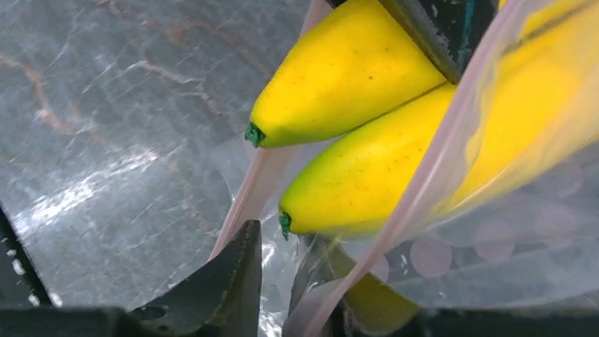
### Where would the bag at 537,219 land, bottom or top, once the image is given a quarter-turn clockwise?
A. bottom
B. top
A. bottom

### If a spotlight crossed the photo starting at the left edge, would it light the banana at 568,83 before or after lighting the centre?
A. before
B. after
B. after

